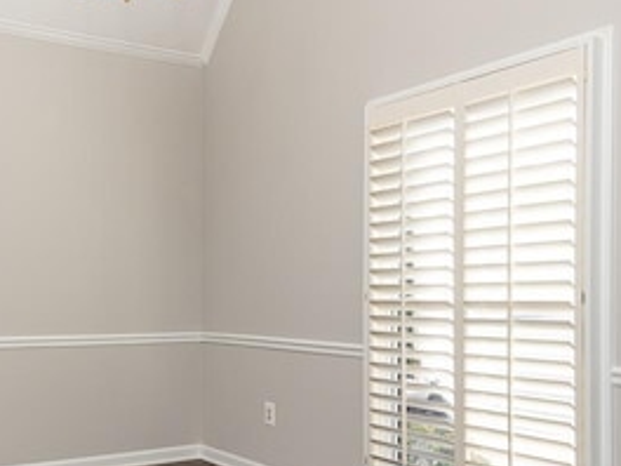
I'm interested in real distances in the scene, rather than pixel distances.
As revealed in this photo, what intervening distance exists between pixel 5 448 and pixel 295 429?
1646 millimetres

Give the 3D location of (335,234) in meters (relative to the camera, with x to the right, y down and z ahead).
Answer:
(0.10, 0.01, 3.97)

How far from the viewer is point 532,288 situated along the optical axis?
3.07 metres

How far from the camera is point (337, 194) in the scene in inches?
157

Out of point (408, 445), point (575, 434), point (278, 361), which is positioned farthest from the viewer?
point (278, 361)

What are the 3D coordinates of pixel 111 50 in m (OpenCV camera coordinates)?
(-1.22, -1.12, 4.66)

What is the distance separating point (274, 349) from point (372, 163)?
4.03 ft

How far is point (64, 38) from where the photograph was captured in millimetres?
4442

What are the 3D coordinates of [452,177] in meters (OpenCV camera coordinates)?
(0.56, -0.21, 3.39)

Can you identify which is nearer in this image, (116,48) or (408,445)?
(408,445)

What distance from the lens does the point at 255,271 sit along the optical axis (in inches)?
178

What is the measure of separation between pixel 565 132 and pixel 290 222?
63.8 inches

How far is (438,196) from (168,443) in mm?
2408

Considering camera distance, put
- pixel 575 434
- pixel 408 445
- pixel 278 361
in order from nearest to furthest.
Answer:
pixel 575 434 → pixel 408 445 → pixel 278 361

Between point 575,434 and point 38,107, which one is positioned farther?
point 38,107

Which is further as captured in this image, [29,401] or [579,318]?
[29,401]

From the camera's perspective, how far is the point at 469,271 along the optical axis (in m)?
3.29

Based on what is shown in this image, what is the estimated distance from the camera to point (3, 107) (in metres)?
4.17

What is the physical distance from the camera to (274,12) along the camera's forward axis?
4503 mm

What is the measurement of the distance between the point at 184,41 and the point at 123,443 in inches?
101

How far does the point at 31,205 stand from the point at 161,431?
164cm

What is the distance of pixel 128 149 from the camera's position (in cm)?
471

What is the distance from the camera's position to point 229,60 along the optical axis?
15.9 ft
